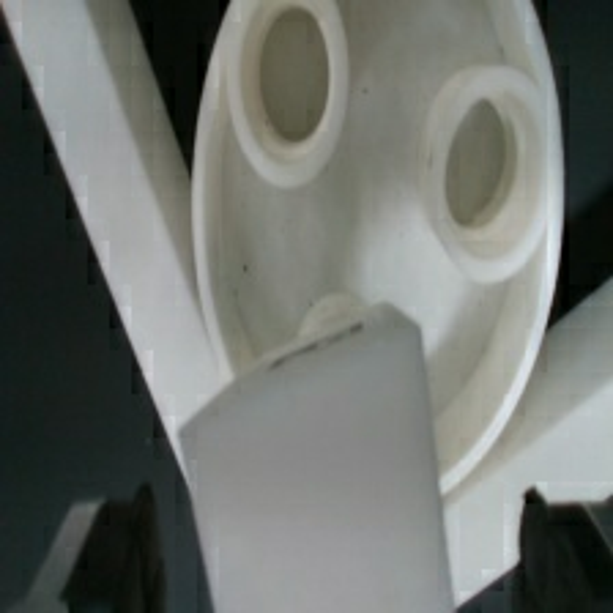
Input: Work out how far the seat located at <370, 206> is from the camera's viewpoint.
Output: ~5.5 inches
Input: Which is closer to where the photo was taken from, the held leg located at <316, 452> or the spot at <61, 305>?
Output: The held leg located at <316, 452>
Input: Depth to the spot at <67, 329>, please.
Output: ~6.3 inches
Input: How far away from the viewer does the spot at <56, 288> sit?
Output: ~6.2 inches
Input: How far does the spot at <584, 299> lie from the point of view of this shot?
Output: ~5.9 inches
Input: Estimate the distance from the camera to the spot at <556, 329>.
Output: ~5.9 inches
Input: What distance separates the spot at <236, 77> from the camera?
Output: ~4.5 inches
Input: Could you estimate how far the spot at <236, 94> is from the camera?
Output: ~4.6 inches
